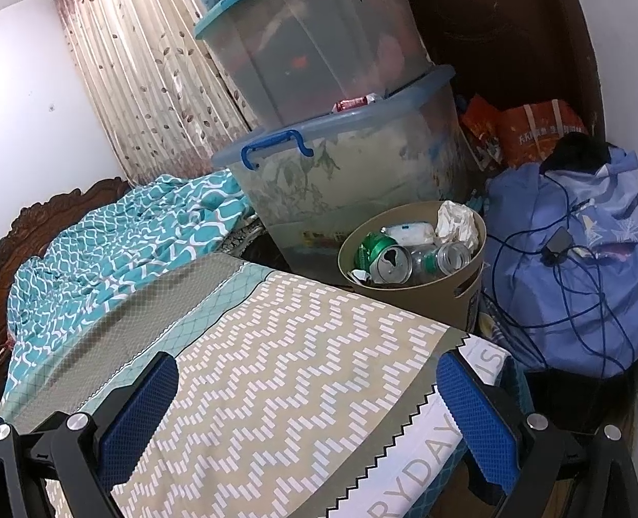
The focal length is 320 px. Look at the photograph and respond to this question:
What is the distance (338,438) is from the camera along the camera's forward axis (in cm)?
21.1

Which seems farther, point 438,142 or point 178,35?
point 178,35

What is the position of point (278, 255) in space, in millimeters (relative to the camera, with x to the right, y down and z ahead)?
(-110, -9, 851)

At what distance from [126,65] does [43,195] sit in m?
1.191

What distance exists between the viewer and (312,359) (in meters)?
0.295

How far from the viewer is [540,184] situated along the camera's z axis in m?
0.629

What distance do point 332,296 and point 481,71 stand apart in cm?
113.4

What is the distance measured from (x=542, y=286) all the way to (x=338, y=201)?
42.1 cm

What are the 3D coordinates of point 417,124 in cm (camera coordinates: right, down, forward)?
(17.3, -23.7, 50.3)

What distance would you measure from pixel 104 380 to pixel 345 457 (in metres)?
0.424

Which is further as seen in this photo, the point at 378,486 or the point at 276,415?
the point at 276,415

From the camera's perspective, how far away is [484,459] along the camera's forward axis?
0.214 ft

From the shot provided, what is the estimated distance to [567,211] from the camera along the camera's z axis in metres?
0.553

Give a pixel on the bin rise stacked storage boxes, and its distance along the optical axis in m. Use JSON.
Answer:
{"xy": [348, 177], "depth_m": 0.535}

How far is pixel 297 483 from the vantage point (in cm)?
18.8

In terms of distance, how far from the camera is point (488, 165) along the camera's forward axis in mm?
972

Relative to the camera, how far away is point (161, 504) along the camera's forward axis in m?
0.188

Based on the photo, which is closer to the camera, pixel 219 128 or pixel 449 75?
pixel 449 75
